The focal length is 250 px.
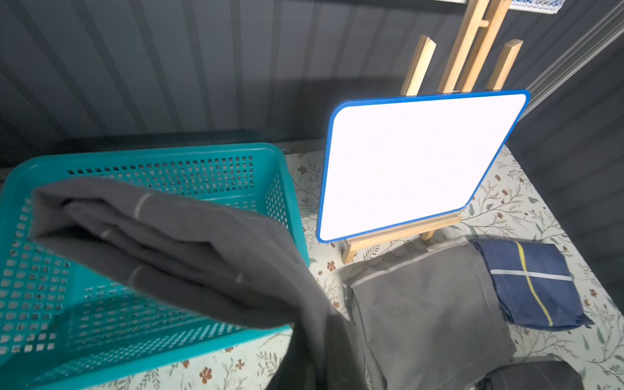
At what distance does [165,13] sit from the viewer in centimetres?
30.7

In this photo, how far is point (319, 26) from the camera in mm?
371

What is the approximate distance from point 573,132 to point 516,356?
50.9 centimetres

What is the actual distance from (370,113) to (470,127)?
6.33 inches

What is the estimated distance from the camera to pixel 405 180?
0.358 m

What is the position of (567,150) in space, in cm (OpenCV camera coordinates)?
(63.3, -10.4, 61.3)

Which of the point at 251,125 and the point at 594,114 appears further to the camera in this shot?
the point at 594,114

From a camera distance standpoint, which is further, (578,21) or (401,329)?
(578,21)

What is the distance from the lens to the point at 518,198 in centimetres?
61.8

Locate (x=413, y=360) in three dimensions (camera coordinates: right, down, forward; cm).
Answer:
(16.2, 24.6, 41.1)

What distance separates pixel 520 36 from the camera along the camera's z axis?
488 mm

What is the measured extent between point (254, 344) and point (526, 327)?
48.5 centimetres

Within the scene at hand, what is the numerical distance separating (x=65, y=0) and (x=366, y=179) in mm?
390

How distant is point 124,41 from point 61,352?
37.8cm

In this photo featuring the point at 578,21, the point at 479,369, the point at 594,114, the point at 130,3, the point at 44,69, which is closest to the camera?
the point at 130,3

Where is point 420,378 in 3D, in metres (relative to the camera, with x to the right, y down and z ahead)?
(0.169, 0.267, 0.403)

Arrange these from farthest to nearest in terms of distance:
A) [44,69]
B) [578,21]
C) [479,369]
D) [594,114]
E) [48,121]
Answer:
[594,114] → [578,21] → [479,369] → [48,121] → [44,69]

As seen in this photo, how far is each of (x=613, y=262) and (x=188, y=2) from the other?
95.1 cm

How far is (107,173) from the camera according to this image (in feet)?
1.215

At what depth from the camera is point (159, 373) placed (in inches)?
13.82

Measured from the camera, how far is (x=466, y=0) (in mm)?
251

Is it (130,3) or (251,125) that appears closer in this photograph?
(130,3)

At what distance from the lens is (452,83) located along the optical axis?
0.938 ft
